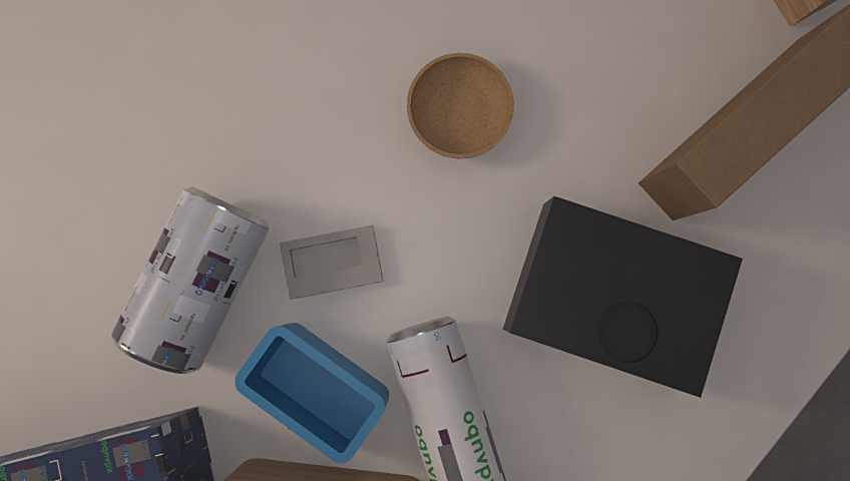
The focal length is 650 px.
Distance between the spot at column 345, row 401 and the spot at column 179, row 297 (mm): 144 mm
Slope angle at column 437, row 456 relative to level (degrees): 33°
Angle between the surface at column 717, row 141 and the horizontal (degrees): 0°
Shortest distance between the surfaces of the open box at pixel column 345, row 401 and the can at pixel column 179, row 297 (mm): 30 mm
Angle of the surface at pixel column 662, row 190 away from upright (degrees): 0°
